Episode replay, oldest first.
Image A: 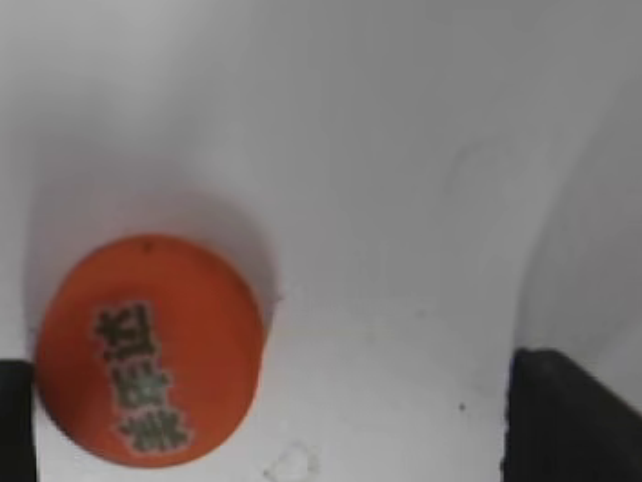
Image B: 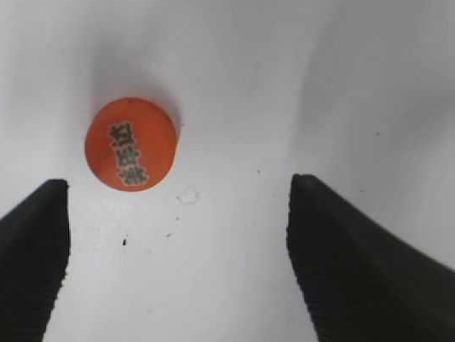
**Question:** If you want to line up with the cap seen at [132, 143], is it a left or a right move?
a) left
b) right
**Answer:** a) left

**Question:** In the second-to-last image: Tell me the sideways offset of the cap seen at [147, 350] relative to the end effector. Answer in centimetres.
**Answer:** 1.5 cm to the left

